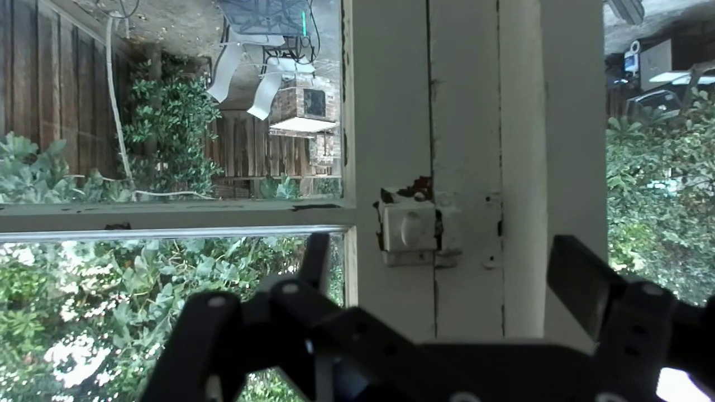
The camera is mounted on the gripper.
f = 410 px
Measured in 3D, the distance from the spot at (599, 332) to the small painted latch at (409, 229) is 12 cm.
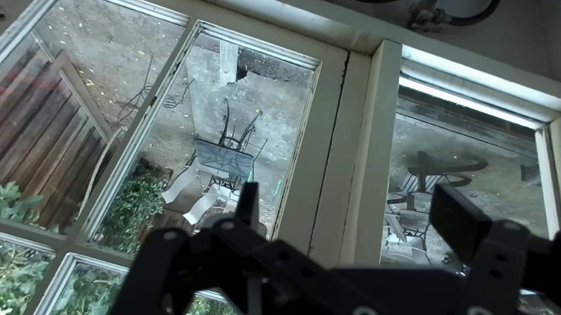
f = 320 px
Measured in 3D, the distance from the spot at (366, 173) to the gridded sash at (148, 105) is 34 cm.
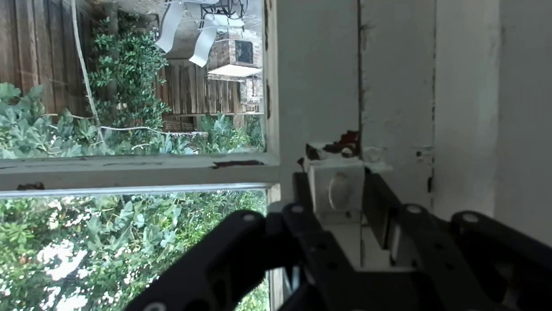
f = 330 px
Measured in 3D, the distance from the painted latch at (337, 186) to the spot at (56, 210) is 357 cm.
